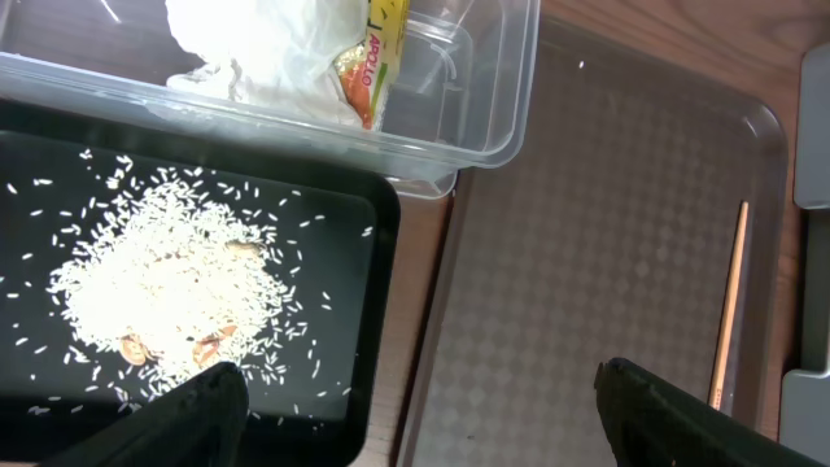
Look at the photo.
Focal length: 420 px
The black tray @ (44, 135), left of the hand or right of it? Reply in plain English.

Easy: left.

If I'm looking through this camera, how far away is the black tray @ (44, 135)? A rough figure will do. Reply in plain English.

About 0.26 m.

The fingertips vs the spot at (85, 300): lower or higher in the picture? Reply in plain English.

The fingertips are lower in the picture.

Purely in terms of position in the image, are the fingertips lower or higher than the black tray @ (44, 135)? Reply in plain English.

In the image, the fingertips appear lower than the black tray @ (44, 135).

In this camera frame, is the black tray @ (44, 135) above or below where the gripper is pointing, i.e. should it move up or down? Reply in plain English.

Up.

